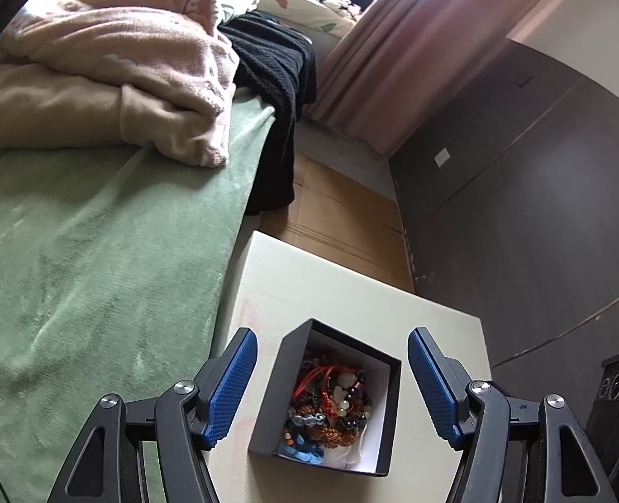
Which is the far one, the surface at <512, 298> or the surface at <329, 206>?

The surface at <329, 206>.

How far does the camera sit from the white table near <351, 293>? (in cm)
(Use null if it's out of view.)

Roughly 33.4 cm.

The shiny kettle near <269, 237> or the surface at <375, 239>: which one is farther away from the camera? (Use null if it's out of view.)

null

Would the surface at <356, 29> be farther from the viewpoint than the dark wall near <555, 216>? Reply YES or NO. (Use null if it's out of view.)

YES.

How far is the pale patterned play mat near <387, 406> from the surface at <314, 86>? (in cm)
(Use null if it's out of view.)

null

